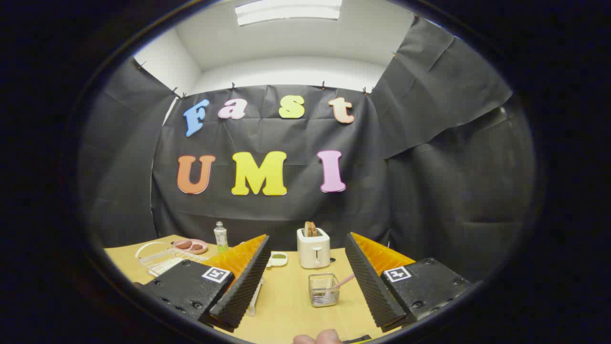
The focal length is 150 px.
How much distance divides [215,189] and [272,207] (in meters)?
0.394

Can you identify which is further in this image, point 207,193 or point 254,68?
point 254,68

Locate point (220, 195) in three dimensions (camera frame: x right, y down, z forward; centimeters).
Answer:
(-55.9, 13.5, 84.4)

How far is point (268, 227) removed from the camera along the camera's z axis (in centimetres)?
85.4

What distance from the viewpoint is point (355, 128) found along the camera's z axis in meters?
1.043

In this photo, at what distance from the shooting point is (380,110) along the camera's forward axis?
1.007 meters

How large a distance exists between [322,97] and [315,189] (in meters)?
0.857

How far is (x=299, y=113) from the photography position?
104.7 centimetres

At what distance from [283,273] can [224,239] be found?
0.328 metres

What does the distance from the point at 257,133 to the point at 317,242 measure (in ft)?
2.791

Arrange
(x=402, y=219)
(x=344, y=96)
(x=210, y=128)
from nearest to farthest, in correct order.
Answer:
(x=402, y=219) → (x=210, y=128) → (x=344, y=96)

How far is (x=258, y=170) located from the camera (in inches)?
36.20

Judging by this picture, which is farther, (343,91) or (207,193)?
(343,91)

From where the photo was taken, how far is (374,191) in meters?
0.958

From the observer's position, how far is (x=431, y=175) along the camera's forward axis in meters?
0.576

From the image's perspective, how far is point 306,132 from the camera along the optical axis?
102.8 centimetres

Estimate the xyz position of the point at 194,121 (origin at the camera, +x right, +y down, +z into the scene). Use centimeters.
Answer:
(-91.2, -49.8, 88.4)

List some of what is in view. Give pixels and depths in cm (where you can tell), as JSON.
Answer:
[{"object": "ceiling light panel", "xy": [289, 10]}, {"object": "wire dish rack", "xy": [160, 261]}, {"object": "pink-handled spoon", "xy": [342, 282]}, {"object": "toaster", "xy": [312, 247], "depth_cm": 53.6}, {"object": "wire basket", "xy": [323, 289]}]
